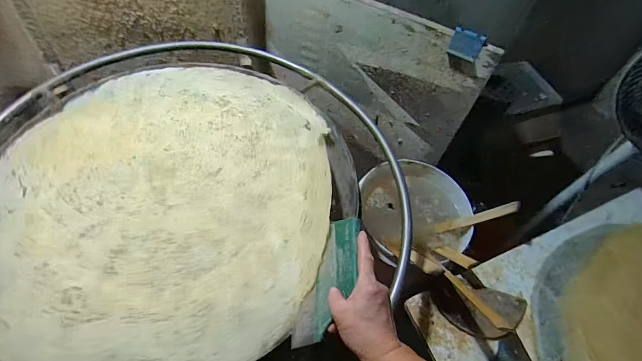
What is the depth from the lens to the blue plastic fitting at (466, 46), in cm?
78.7
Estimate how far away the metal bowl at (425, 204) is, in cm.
88.9
